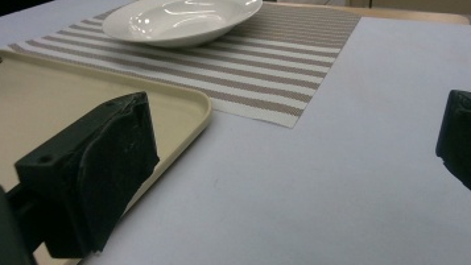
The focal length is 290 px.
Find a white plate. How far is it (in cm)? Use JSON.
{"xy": [177, 19], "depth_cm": 44.0}
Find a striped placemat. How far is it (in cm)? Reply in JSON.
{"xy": [259, 70], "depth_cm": 31.3}
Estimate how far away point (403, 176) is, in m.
0.186
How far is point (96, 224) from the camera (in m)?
0.061
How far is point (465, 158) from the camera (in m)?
0.076
